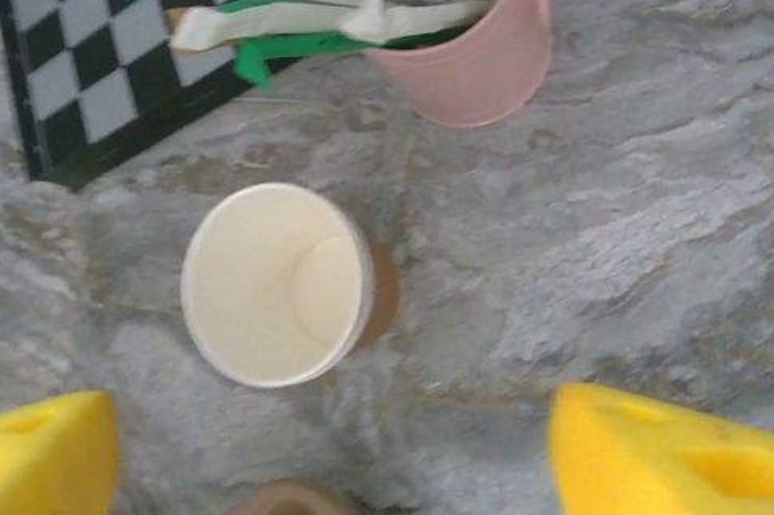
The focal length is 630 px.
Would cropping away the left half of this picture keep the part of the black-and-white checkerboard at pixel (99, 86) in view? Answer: no
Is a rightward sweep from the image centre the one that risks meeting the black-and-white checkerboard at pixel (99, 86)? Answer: no
